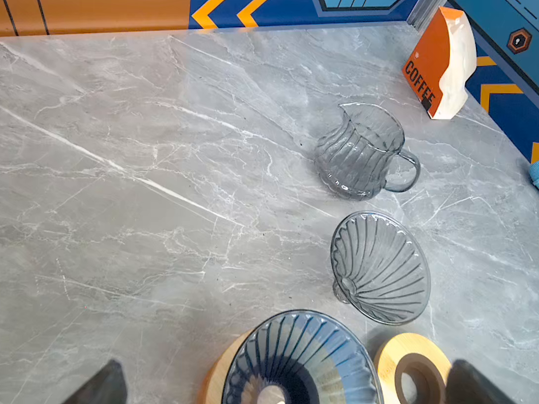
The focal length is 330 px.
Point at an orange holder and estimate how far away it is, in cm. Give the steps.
Position in the image: (424, 71)
Edges: (415, 47), (469, 77)
Span in the image = √((469 − 415)² + (77 − 47)²) = 62 px
True span ≈ 11.1 cm
Distance = focal length × true span ÷ span in the image = 330 × 11.1 ÷ 62 = 59.1 cm
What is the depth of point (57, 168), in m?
0.359
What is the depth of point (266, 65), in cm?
55.5
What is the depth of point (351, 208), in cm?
46.1
